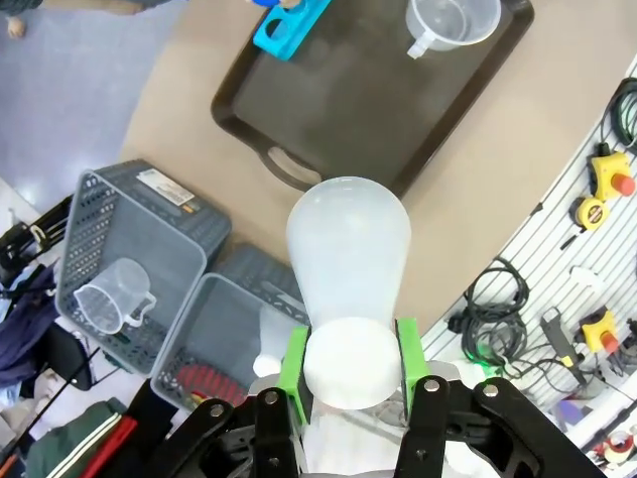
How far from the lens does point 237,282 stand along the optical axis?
461 mm

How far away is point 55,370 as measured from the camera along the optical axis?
5.143 ft

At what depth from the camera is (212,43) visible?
45.6 centimetres

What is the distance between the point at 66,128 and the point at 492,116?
189.6cm

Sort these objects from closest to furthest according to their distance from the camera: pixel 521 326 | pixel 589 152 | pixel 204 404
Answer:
pixel 204 404 → pixel 589 152 → pixel 521 326

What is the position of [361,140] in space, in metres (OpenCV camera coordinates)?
(0.058, -0.133, 0.483)

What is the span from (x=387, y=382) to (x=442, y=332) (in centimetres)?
68.0

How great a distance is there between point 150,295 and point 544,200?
75.3 cm

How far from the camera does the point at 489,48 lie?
1.329 ft

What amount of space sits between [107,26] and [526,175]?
1749 millimetres

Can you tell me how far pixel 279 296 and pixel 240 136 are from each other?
0.739 feet

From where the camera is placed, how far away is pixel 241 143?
511 millimetres

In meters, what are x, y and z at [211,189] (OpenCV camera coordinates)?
(-0.165, -0.077, 0.545)

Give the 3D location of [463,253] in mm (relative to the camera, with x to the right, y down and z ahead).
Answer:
(222, 22, 532)

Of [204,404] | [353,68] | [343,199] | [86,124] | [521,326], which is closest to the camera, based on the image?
[204,404]

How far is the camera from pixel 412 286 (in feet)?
1.855

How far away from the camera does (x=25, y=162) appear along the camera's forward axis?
63.24 inches

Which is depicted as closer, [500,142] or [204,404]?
[204,404]

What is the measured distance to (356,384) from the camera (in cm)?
12.2

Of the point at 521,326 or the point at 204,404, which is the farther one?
the point at 521,326

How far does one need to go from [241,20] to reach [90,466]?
1416 millimetres

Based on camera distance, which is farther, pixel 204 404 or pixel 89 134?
pixel 89 134

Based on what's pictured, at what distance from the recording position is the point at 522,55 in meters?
0.405
